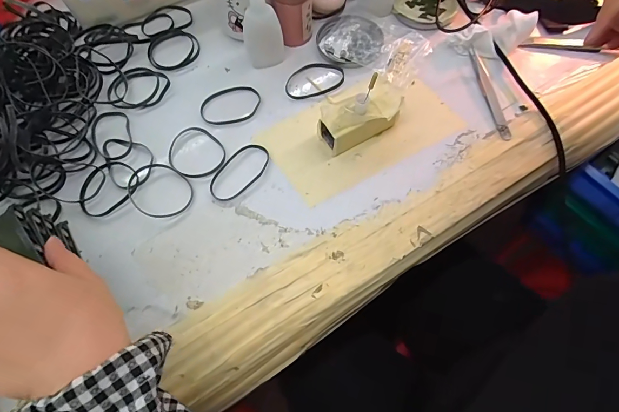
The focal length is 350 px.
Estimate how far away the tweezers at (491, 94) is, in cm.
38.9
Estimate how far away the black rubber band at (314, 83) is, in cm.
41.1
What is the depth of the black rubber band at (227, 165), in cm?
36.3
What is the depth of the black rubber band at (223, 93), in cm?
40.1
